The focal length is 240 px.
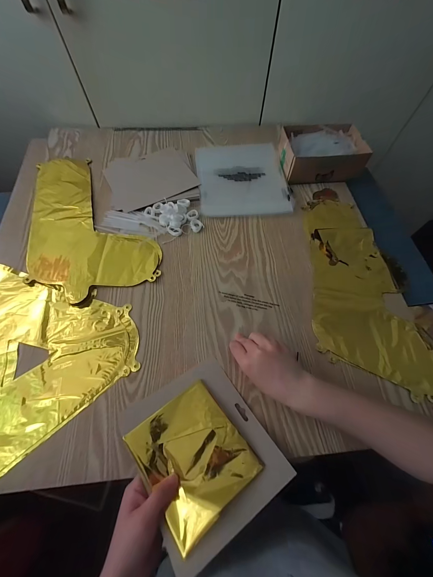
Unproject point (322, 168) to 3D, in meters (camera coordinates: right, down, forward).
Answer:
(0.256, -0.290, 0.572)

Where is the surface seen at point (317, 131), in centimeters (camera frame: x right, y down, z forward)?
(25.2, -39.3, 59.4)

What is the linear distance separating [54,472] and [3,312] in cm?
28.1

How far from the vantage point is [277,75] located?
854 mm

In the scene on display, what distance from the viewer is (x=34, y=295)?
1.452 ft

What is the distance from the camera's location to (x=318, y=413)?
0.30 m

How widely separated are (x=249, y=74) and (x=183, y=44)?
171 millimetres

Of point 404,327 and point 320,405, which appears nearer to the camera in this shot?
point 320,405

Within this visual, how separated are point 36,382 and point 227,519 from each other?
337 millimetres

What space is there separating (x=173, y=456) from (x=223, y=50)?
85.1 cm

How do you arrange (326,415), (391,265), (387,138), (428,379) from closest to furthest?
(326,415) < (428,379) < (391,265) < (387,138)

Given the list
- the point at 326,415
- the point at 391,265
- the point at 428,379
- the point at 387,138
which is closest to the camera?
the point at 326,415

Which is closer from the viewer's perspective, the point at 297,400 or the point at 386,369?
the point at 297,400

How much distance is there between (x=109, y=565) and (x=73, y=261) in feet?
1.46

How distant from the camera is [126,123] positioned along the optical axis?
0.67m

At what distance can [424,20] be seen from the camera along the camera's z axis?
0.60 m

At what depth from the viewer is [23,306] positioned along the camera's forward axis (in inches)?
17.05

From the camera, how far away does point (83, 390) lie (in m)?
0.37

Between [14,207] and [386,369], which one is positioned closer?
[386,369]

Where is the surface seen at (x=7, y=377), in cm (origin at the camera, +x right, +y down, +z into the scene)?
(-33.3, 14.2, 37.8)

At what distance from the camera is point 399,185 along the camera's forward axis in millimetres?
1164

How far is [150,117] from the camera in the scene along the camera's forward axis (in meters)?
0.67

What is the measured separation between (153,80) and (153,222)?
402 mm
